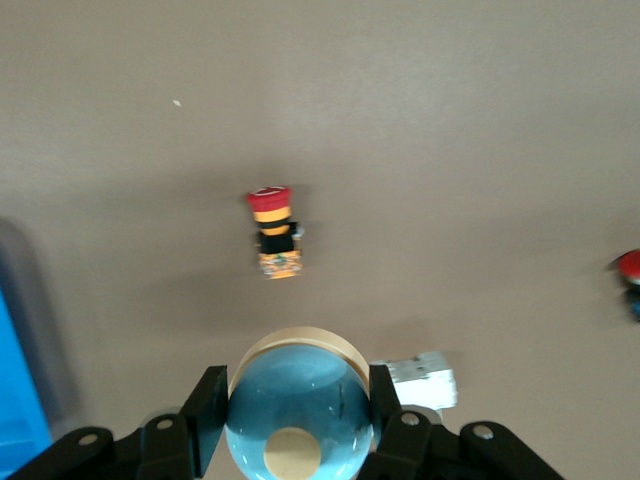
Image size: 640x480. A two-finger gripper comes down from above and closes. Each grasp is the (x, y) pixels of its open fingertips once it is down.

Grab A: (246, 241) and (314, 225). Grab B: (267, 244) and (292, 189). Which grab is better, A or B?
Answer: A

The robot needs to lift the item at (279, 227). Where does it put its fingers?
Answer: [[248, 234], [313, 223]]

